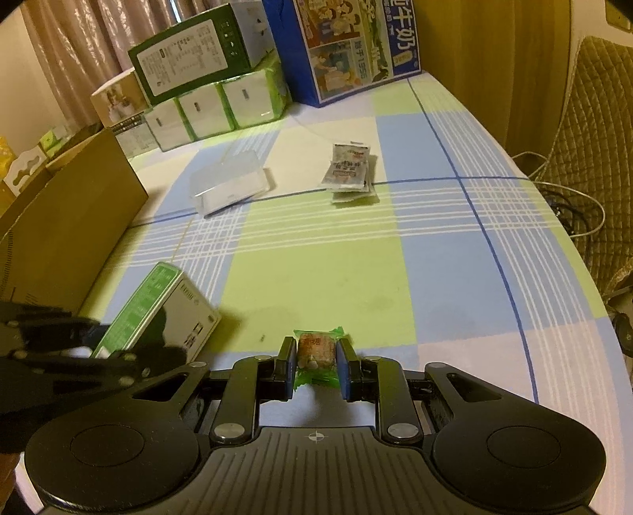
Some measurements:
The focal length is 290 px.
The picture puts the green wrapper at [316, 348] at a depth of 142 millimetres.
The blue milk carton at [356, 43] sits 398 millimetres from the camera.
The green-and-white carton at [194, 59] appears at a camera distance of 357 millimetres.
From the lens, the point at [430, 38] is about 471 millimetres away.
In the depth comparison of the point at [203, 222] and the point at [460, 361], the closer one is the point at [460, 361].
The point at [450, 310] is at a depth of 188 millimetres.
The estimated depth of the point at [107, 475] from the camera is 35 millimetres.
